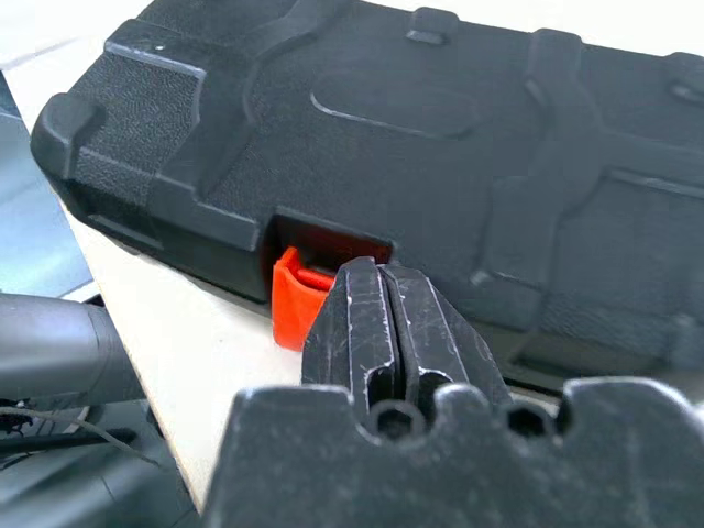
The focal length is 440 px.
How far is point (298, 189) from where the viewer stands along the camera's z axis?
12.4cm

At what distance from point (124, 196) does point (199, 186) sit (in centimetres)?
2.8

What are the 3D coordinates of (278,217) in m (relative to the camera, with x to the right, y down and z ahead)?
(-0.019, -0.012, 0.121)

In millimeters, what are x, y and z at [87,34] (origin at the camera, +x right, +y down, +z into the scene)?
(-166, -144, 276)

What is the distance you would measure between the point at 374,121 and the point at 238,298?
0.076m

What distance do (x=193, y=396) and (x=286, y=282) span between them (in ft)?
0.252

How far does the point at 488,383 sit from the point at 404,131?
0.318 ft

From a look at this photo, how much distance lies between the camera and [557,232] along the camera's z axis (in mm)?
120

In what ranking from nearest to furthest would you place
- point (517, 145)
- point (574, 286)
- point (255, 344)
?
point (574, 286) → point (517, 145) → point (255, 344)

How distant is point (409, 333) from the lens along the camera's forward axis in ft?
0.221

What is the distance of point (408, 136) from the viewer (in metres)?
0.137

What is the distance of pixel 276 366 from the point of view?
0.170 metres

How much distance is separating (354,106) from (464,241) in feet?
0.202

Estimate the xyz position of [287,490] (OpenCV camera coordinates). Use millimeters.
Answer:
(-6, 21, 41)

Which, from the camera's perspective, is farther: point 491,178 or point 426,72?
point 426,72

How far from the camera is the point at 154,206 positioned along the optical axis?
132 mm

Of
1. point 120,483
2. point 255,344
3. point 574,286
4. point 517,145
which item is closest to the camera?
point 574,286

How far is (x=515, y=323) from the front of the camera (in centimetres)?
10.9

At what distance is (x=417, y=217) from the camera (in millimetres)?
120

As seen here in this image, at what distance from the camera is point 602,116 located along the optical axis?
0.478 ft

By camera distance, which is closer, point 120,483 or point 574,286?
point 574,286

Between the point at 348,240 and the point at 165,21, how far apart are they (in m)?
0.126

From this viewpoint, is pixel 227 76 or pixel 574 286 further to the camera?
pixel 227 76
